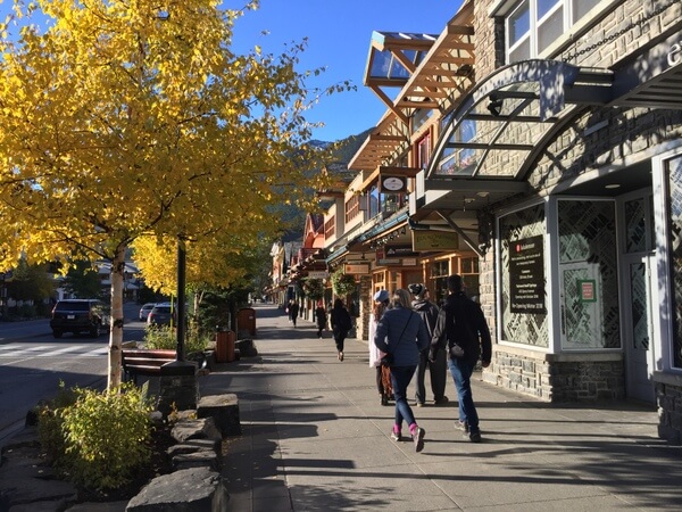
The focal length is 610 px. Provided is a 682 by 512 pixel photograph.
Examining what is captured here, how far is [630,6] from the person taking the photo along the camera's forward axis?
6.95 m

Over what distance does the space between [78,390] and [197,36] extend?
12.9ft

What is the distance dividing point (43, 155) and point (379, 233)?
9465mm

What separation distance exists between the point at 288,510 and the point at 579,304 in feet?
18.5

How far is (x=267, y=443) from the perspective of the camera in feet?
22.6

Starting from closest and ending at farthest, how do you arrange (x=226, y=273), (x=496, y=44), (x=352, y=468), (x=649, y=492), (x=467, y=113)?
(x=649, y=492) → (x=352, y=468) → (x=467, y=113) → (x=496, y=44) → (x=226, y=273)

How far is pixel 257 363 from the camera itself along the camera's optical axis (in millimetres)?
15836

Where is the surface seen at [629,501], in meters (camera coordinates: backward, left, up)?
(-4.58, -2.17, -1.85)

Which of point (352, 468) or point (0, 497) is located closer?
point (0, 497)

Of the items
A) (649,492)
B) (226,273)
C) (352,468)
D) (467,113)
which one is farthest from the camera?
(226,273)

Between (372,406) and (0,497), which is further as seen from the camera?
(372,406)

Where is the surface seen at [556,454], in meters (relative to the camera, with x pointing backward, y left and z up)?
(-5.91, -2.09, -1.93)

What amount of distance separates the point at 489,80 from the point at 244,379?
26.7ft

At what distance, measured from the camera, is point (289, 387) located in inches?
446

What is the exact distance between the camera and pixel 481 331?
6.64m

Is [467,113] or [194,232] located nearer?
[194,232]

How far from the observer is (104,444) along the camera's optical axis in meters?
4.95

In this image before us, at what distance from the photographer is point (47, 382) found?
13383mm

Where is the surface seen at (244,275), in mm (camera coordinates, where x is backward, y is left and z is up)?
(-20578, 3250, -673)

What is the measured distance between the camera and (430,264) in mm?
17422

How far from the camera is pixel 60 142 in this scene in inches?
228

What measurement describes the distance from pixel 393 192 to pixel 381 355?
695 cm

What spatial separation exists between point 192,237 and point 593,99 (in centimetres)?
450
